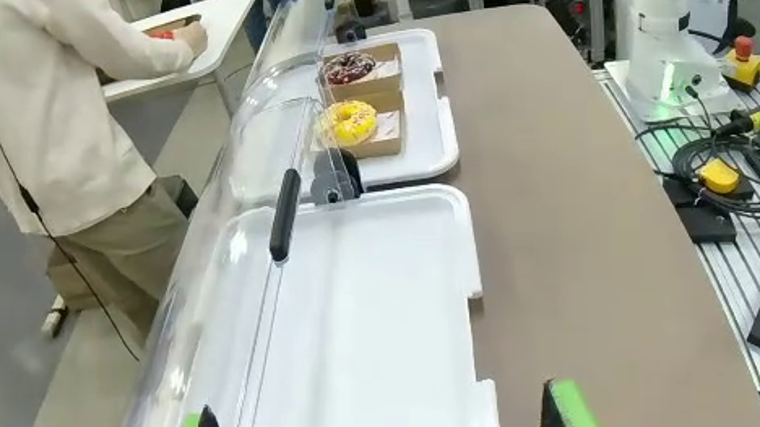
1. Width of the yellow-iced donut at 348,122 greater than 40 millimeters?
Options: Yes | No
Yes
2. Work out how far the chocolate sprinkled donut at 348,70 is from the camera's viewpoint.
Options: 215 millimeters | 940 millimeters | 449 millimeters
940 millimeters
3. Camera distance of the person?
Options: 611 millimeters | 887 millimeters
887 millimeters
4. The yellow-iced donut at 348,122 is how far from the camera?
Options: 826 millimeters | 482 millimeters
826 millimeters
